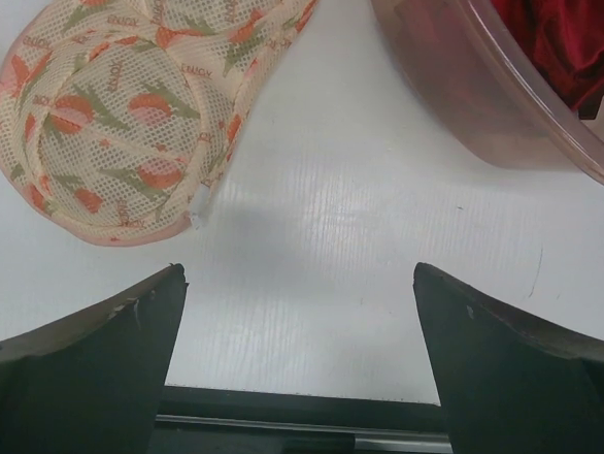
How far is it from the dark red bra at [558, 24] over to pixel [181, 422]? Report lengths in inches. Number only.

17.0

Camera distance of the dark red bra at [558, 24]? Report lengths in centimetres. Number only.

29.0

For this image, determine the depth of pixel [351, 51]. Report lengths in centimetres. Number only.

33.8

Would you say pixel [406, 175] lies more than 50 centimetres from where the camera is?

no

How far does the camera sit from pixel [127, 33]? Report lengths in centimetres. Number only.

28.5

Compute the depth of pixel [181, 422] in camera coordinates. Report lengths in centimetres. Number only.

34.5

